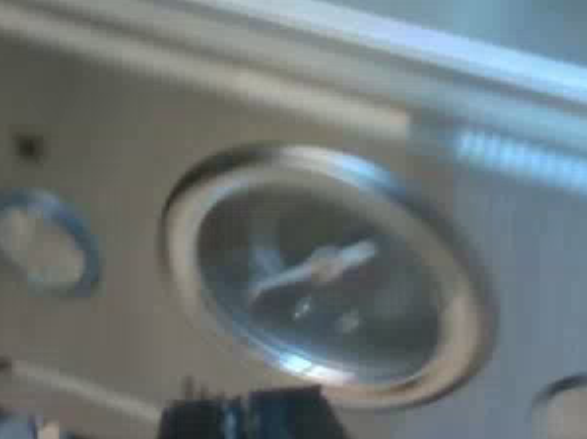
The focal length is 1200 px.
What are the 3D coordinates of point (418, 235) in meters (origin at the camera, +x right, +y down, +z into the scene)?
(0.016, 0.002, 0.152)

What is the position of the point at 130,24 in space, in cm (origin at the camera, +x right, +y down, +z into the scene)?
(-2.0, -2.4, 14.4)

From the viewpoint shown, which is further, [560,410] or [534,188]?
[560,410]

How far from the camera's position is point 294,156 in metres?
0.150

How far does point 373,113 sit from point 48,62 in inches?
1.70

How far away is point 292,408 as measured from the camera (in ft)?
0.349

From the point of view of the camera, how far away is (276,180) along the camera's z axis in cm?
15.3

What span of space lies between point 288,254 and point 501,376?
3.3 centimetres

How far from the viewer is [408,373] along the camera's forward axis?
0.171 meters

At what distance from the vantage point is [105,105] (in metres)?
0.155

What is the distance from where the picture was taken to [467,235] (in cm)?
14.9

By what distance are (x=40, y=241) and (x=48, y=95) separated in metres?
0.030

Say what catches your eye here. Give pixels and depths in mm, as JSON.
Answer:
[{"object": "round pressure gauge", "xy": [326, 274], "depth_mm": 166}]

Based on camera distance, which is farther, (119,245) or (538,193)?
(119,245)

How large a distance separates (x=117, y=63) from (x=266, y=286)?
41mm

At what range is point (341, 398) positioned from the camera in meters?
0.180

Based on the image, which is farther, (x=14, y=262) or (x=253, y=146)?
(x=14, y=262)

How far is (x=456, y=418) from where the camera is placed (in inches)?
6.85
